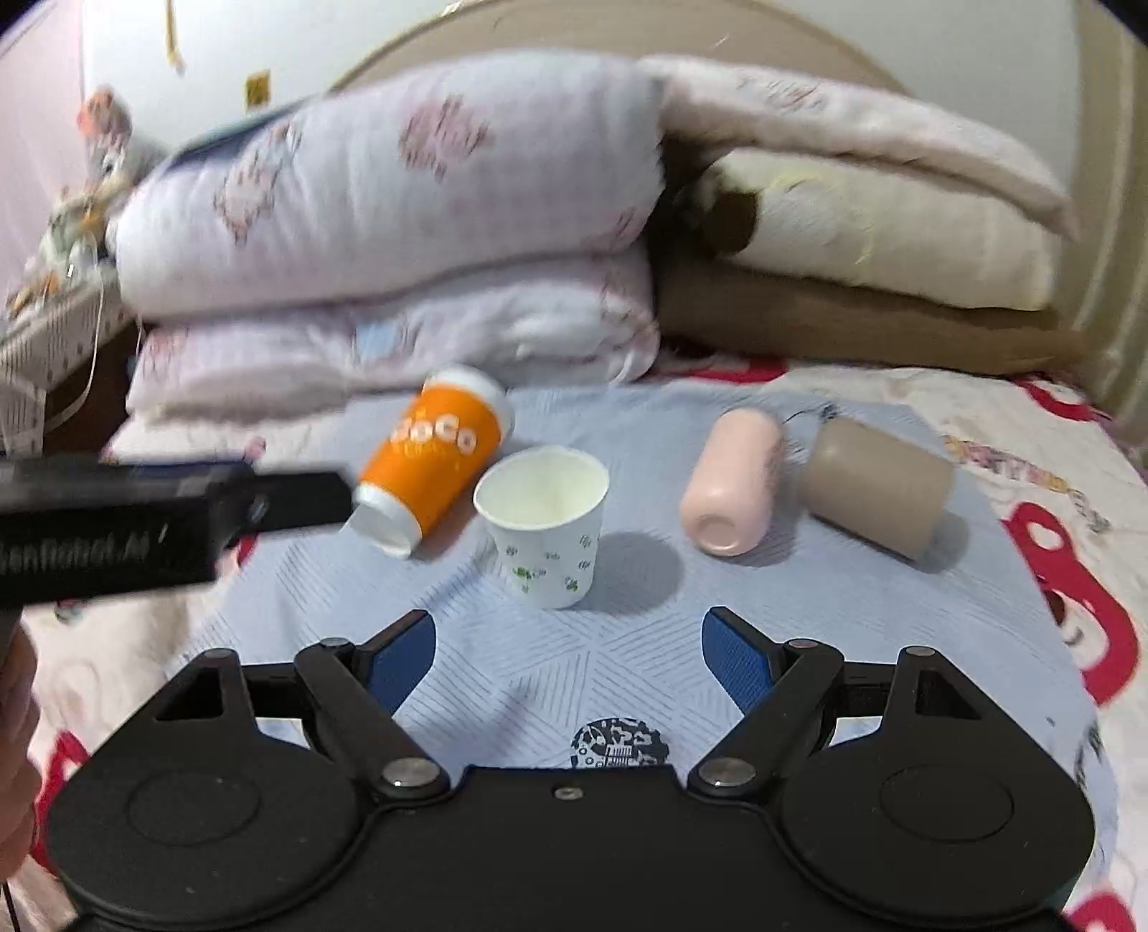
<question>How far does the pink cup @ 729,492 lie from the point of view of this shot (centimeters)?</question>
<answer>32.3 cm, roughly.</answer>
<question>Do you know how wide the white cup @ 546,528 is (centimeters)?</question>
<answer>Looks like 6.8 cm.</answer>
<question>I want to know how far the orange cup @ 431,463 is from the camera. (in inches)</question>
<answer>It's roughly 14.2 in from the lens.</answer>
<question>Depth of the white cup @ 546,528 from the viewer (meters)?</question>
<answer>Roughly 0.272 m from the viewpoint.</answer>
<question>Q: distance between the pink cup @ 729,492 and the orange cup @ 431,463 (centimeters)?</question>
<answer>Looks like 19.8 cm.</answer>
